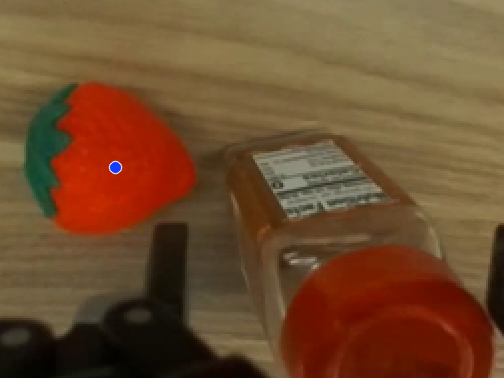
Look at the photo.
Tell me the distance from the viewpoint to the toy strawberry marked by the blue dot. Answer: 20.4 cm
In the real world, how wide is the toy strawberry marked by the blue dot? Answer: 4.1 cm
